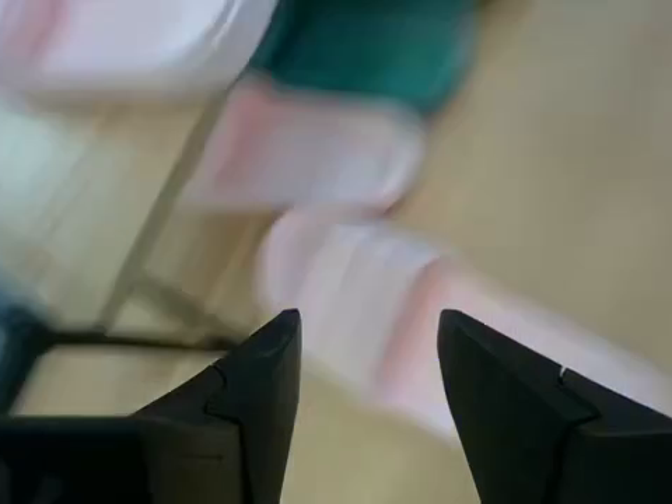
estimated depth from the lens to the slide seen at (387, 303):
12 inches
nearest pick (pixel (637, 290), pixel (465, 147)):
pixel (637, 290)
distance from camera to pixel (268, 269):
13 inches
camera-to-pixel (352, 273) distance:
12 inches
